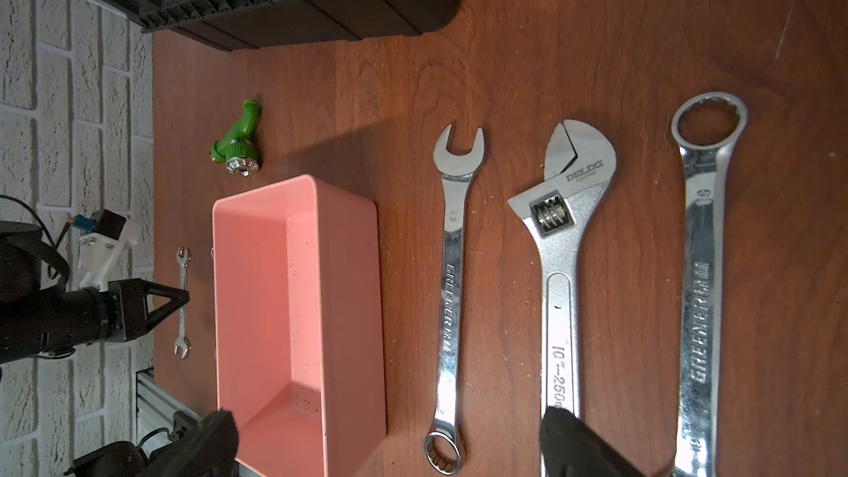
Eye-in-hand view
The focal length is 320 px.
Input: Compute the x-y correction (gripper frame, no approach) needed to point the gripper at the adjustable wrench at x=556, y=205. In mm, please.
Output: It's 100 millimetres to the right and 21 millimetres up in the gripper's frame.
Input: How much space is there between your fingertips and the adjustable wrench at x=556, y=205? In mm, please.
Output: Around 166 millimetres, I'd say.
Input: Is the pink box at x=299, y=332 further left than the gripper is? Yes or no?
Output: Yes
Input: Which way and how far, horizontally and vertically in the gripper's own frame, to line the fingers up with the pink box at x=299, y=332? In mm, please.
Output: Aligning the claw with the pink box at x=299, y=332 in the end effector's frame takes 113 millimetres to the left and 156 millimetres down.
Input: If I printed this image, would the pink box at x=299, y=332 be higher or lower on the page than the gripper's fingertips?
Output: In the image, the pink box at x=299, y=332 appears higher than the gripper's fingertips.
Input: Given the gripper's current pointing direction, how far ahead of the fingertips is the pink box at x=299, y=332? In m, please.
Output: Roughly 0.226 metres ahead of the tips.
